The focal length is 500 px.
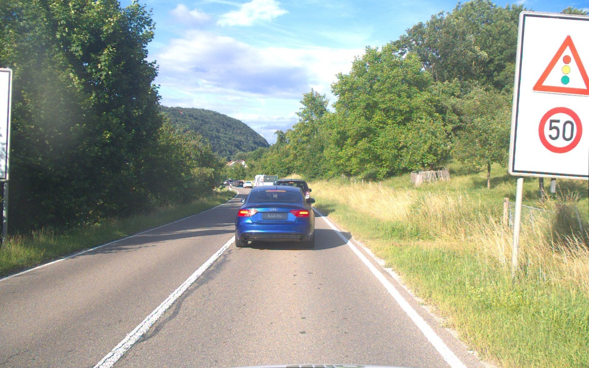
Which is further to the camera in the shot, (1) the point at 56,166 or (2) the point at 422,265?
(1) the point at 56,166

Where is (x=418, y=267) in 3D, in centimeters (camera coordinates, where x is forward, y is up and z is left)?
(832, -139, -201)

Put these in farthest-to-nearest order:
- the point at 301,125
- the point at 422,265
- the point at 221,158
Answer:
the point at 301,125, the point at 221,158, the point at 422,265

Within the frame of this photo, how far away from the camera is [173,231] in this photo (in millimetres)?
15168

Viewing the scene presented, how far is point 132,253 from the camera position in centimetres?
1031

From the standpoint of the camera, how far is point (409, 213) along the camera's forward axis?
56.2 feet

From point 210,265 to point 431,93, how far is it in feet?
158

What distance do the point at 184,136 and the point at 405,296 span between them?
125 ft

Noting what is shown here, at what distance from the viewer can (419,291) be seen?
6938mm

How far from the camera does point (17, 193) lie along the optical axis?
39.0ft

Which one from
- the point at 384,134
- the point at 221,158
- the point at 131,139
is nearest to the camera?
the point at 131,139

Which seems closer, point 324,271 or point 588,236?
point 324,271

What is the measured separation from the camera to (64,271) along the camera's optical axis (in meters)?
8.26

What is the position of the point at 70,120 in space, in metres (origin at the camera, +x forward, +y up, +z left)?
(13.24, 1.55, 6.12)

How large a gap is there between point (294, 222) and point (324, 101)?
225 feet

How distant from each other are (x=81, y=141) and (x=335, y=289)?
9421mm

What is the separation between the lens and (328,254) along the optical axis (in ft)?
34.0

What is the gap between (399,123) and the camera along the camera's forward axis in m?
44.5

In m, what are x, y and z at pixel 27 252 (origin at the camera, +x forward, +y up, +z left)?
(9.00, -1.24, 4.94)

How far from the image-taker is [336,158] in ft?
153

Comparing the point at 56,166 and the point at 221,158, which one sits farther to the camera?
the point at 221,158

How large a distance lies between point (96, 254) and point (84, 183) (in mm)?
4133

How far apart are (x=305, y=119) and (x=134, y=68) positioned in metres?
60.1
